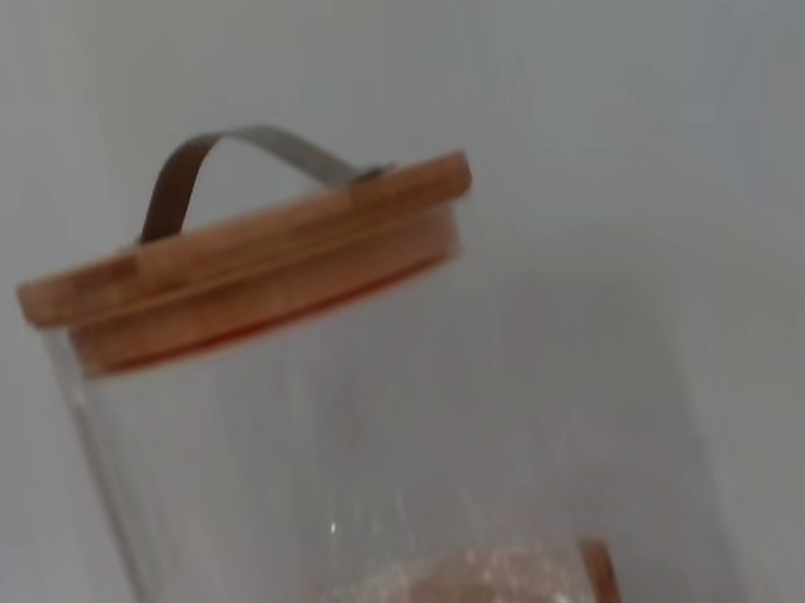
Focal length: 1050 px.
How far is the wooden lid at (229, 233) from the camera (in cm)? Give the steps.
Physical span ≈ 14.0 cm
Edges: (20, 303), (463, 156)
Span in the image = sqrt((463 - 20)^2 + (303 - 156)^2) = 467 px
Distance = focal length * physical span / span in the image = 1050 * 14.0 / 467 = 31.5 cm
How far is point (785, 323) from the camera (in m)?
0.429
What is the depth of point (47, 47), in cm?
61.4
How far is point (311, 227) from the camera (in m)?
0.295
